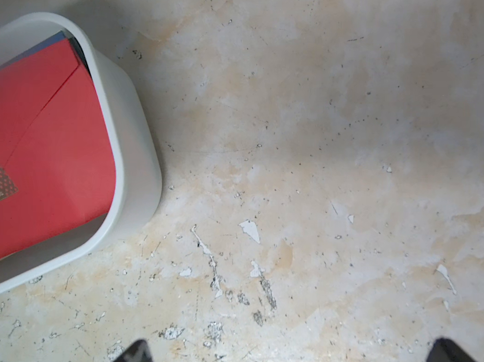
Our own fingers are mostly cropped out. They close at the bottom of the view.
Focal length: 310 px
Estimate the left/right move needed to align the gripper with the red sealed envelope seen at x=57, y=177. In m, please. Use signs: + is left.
0.162

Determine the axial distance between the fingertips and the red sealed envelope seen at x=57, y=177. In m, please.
0.137

